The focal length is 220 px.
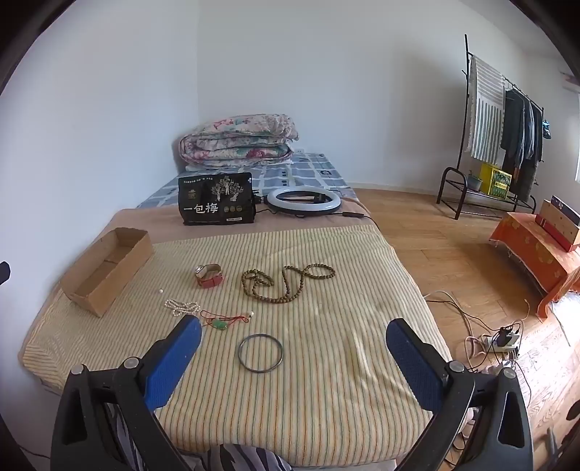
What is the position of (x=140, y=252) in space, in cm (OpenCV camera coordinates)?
(-37.8, 0.2, 46.3)

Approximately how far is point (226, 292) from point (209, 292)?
3.6 cm

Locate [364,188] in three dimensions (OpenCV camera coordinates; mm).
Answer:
(672, -583, 1915)

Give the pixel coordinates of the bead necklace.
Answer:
(286, 281)

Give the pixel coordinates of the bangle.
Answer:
[260, 352]

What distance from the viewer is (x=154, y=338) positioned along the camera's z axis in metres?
0.321

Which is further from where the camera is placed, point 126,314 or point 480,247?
point 480,247

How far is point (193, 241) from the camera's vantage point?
0.568 m

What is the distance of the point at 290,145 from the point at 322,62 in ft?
2.828

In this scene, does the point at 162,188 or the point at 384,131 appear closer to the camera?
the point at 162,188

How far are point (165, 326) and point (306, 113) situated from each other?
1749mm

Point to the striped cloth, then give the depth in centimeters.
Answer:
(308,391), 26.4 centimeters

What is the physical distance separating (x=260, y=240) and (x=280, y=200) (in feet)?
0.656

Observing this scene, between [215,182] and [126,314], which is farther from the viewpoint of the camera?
[215,182]

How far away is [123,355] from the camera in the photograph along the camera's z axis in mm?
278

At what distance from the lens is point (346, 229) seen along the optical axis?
612 millimetres

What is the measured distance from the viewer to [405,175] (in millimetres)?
1832

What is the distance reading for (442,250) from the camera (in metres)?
1.118

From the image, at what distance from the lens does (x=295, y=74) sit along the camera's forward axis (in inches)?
52.20

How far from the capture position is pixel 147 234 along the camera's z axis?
490 mm
